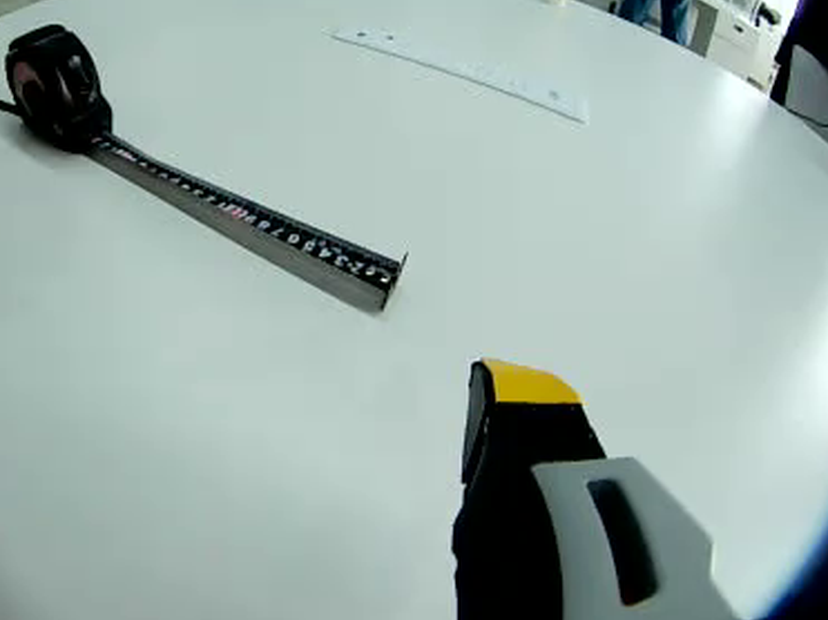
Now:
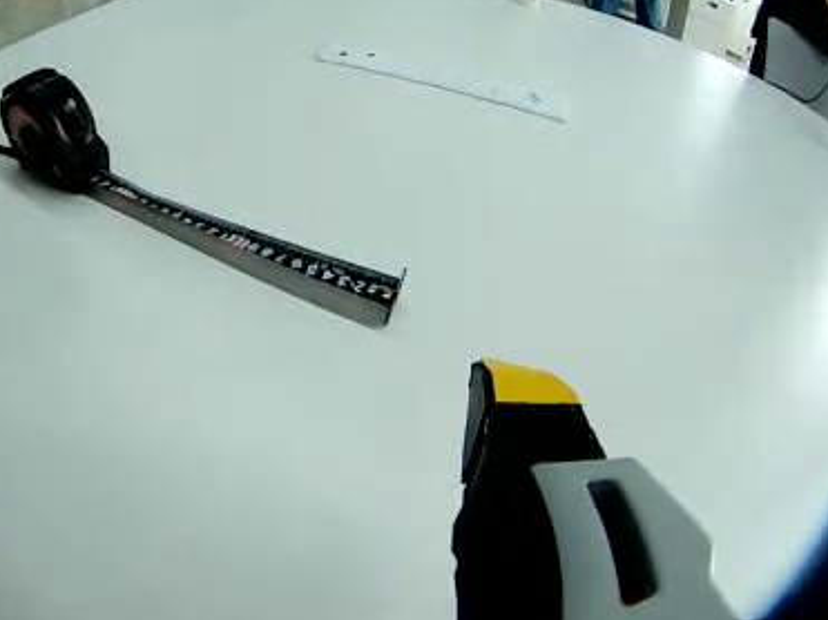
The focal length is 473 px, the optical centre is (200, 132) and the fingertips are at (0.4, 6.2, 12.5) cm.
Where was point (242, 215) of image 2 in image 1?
[243, 186]
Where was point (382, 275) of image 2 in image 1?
[381, 258]
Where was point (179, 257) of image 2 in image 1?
[178, 225]
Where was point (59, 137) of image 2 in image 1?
[62, 94]
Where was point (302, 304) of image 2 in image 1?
[300, 283]
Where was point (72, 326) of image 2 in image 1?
[60, 288]
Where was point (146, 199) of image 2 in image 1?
[145, 163]
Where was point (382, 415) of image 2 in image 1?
[372, 406]
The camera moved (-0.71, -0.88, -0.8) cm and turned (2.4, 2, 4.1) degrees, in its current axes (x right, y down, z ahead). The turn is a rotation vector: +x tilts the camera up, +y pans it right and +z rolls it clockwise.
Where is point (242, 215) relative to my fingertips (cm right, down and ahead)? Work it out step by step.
Same point in image 1: (243, 186)
Lens distortion: small
Corrected for the turn = (243, 186) rotated by (-2.4, -2, -4.1) degrees = (231, 203)
Parallax in y = 203 − 215 = -12 px
Pixels from centre = 203 − 132 = 71 px
Depth = (focal length × move down − pixels from centre × move ahead) ÷ parallax = (473 × (-0.88) − 71 × (-0.8)) ÷ (-12) = (-416.24 − (-56.8)) ÷ (-12) = -359.44 ÷ (-12) = 30.0 cm
Right of the camera = (x − centre x) × depth ÷ focal length = (242 − 200) × 30.0 ÷ 473 = 2.7 cm
Down from the camera = (y − centre y) × depth ÷ focal length = (215 − 132) × 30.0 ÷ 473 = 5.3 cm
From the fingertips = (right, down, depth) − fingertips = (2.7, 5.3, 30.0) − (0.4, 6.2, 12.5) = (2.3, -0.9, 17.5) cm
Would the fingertips close on that exact spot? no
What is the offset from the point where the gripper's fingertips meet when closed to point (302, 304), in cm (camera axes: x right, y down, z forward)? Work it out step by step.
Same point in image 1: (300, 283)
Lens distortion: too large to triangulate
Depth by eye ≈ 23.4 cm
Right of the camera ≈ 5.4 cm
Down from the camera ≈ 9.1 cm
From the fingertips = (right, down, depth) − fingertips = (5.4, 9.1, 23.4) − (0.4, 6.2, 12.5) = (5.0, 2.9, 10.9) cm
Would the fingertips close on that exact spot? no
